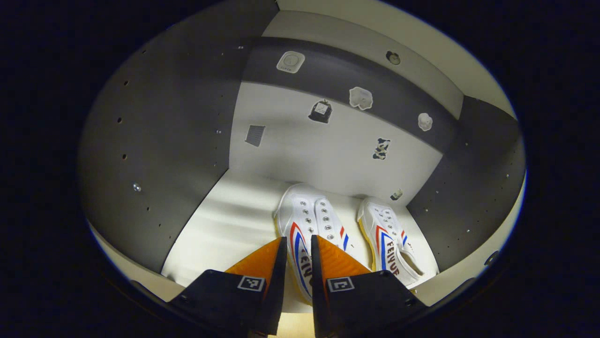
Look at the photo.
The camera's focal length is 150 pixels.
In terms of distance to the camera, which is greater: the surface at [412, 223] or the surface at [362, 220]?
Answer:
the surface at [412, 223]
Which is farther from the spot the photo was taken from, the surface at [307, 267] or the surface at [370, 101]?
Answer:
the surface at [370, 101]
what is distance of the surface at [322, 165] to the camera
Answer:
about 339 mm
Let me know the depth of the surface at [247, 67].
Answer:
about 203 mm
